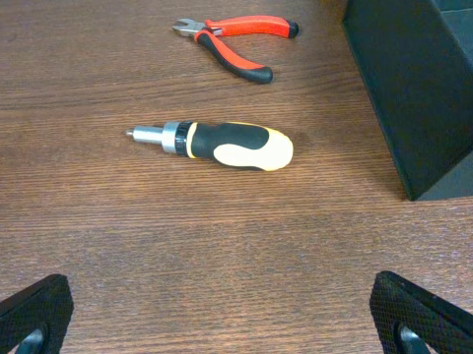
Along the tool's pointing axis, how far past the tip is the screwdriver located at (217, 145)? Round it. In the gripper's forward direction, the gap from the tips to the screwdriver located at (217, 145) measures 5 inches.
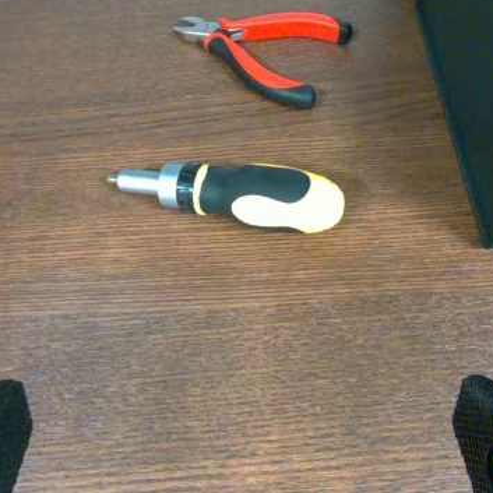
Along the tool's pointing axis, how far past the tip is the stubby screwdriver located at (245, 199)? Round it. In the gripper's forward direction, the gap from the tips to the stubby screwdriver located at (245, 199) measures 5 inches.
